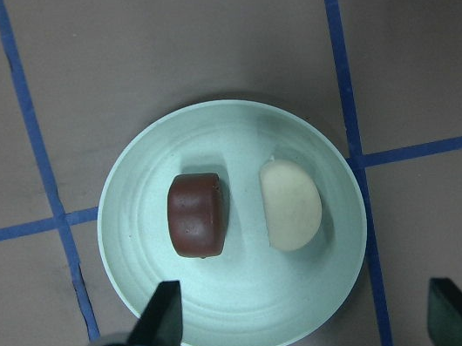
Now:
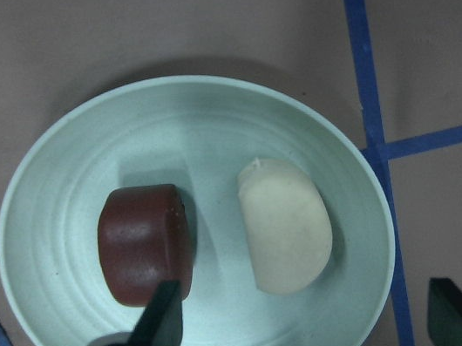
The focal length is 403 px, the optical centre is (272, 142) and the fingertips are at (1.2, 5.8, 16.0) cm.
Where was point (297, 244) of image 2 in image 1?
[297, 211]
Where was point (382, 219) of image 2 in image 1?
[357, 204]
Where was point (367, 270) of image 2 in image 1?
[348, 245]
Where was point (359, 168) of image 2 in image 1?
[342, 167]
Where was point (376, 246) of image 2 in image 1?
[354, 227]
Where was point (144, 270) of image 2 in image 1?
[195, 227]
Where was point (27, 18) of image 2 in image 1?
[133, 63]
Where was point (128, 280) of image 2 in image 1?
[185, 232]
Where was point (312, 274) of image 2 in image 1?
[308, 235]
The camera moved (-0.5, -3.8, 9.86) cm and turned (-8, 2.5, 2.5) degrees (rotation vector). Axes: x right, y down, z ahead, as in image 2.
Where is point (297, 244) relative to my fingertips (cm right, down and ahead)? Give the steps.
In image 1: (297, 211)
Lens distortion: small
With the camera's turn undone = (297, 211) rotated by (8, -2.5, -2.5) degrees = (281, 153)
Parallax in y = 153 − 244 = -91 px
Pixels from centre = 153 − 142 = 11 px
Depth = (focal length × move down − pixels from centre × move ahead) / parallax = (403 × (-3.8) − 11 × 9.86) / (-91) = (-1531.4 − 108.46) / (-91) = -1639.86 / (-91) = 18.0 cm
Right of the camera = (x − centre x) × depth / focal length = (297 − 272) × 18.0 / 403 = 1.1 cm
Down from the camera = (y − centre y) × depth / focal length = (244 − 142) × 18.0 / 403 = 4.6 cm
Offset = (right, down, depth) − fingertips = (1.1, 4.6, 18.0) − (1.2, 5.8, 16.0) = (-0.1, -1.2, 2.0) cm
If I closed now, would that point be between the fingertips? no
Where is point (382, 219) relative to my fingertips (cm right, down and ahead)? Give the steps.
In image 1: (357, 204)
Lens distortion: small
With the camera's turn undone = (357, 204) rotated by (8, -2.5, -2.5) degrees = (339, 144)
Parallax in y = 144 − 219 = -75 px
Pixels from centre = 144 − 142 = 2 px
Depth = (focal length × move down − pixels from centre × move ahead) / parallax = (403 × (-3.8) − 2 × 9.86) / (-75) = (-1531.4 − 19.72) / (-75) = -1551.12 / (-75) = 20.7 cm
Right of the camera = (x − centre x) × depth / focal length = (382 − 272) × 20.7 / 403 = 5.7 cm
Down from the camera = (y − centre y) × depth / focal length = (219 − 142) × 20.7 / 403 = 4.0 cm
Offset = (right, down, depth) − fingertips = (5.7, 4.0, 20.7) − (1.2, 5.8, 16.0) = (4.5, -1.8, 4.7) cm
If I closed now, would that point be between the fingertips? no
